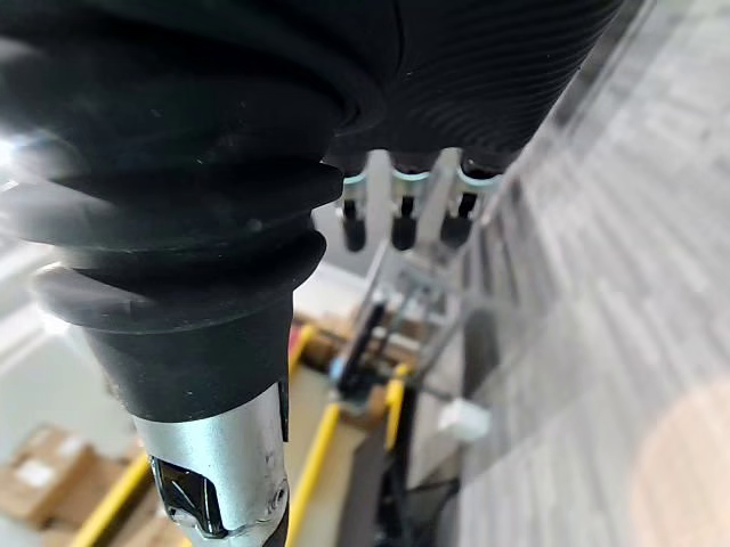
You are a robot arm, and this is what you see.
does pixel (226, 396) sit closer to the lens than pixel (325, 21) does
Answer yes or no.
No
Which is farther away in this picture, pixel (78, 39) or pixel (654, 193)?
pixel (654, 193)
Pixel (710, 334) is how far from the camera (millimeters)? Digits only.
705
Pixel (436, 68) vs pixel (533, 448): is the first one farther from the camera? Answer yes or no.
No
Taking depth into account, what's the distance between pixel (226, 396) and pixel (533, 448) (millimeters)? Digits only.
1242
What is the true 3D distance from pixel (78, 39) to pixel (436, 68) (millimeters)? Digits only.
59
